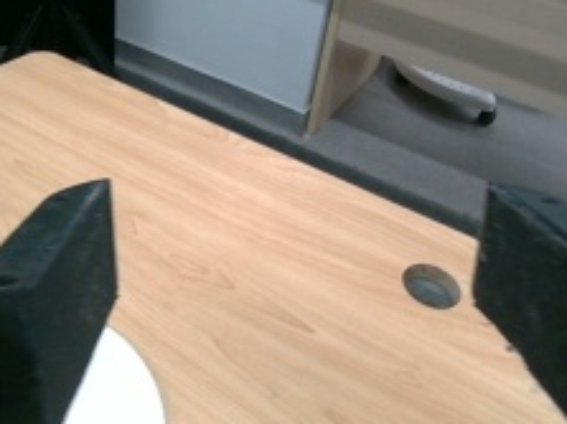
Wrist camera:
Estimate the distance from the camera to the spot at (326, 366).
Answer:
roughly 40.2 centimeters
Can you tell me whether the spot at (296, 206) or the spot at (341, 105) is closer to the camera?
Answer:
the spot at (296, 206)
How far into the scene is the spot at (286, 36), counting from the camera?
Answer:
roughly 157.3 centimeters
What's the length of the vector from the spot at (461, 272) to the spot at (341, 105)?
Answer:
roughly 145.4 centimeters
Please verify whether the lens is less than 30 centimeters from the spot at (461, 272).
Answer:
nope
Distance from the spot at (286, 36) to the spot at (52, 130)?
Answer:
roughly 112.3 centimeters
Which is the far one, the spot at (52, 130) or the spot at (6, 344)?
Answer:
the spot at (52, 130)
